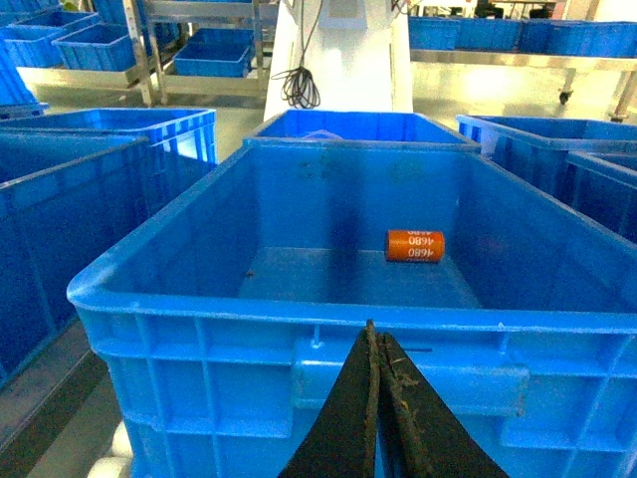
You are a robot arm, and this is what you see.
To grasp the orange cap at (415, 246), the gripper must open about 4 cm.
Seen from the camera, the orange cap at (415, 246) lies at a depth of 56 cm.
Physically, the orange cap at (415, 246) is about 8 cm in length.
